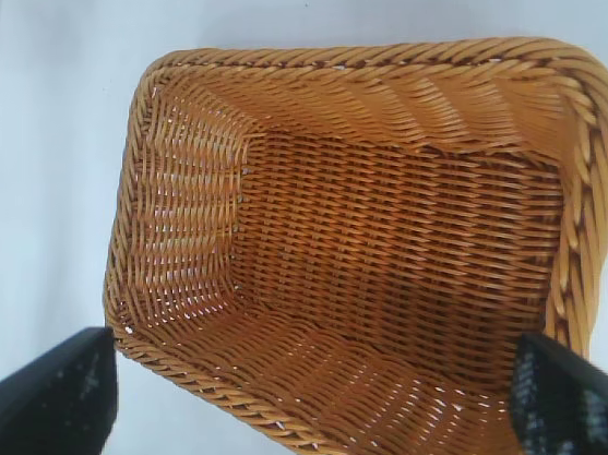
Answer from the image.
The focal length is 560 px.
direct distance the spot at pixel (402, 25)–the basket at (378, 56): 3.9 in
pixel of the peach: not found
